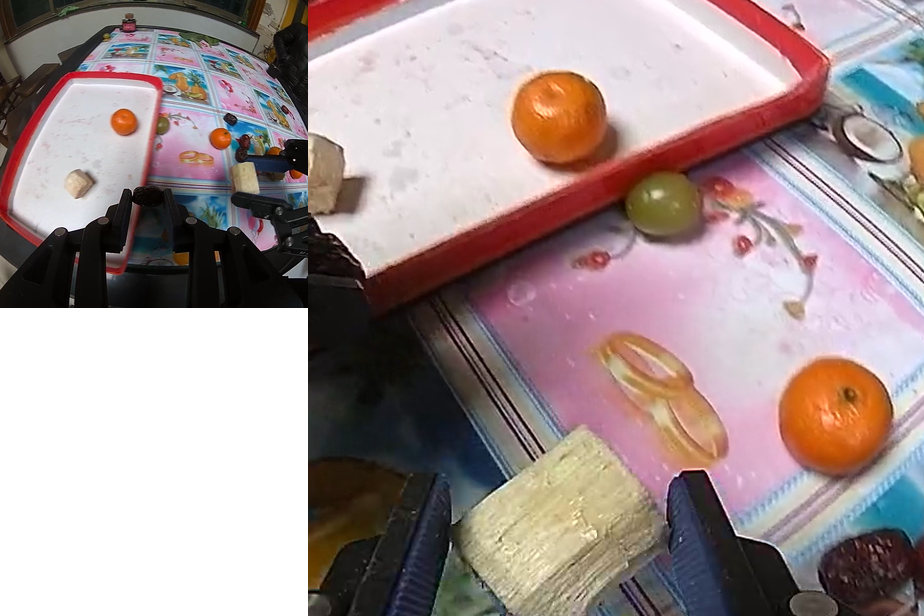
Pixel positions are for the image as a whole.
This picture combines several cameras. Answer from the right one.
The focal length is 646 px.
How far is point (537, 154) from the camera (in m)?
0.242
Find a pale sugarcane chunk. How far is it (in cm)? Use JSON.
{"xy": [557, 549], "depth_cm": 10.8}
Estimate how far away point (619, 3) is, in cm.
31.7
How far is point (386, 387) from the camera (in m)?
0.211
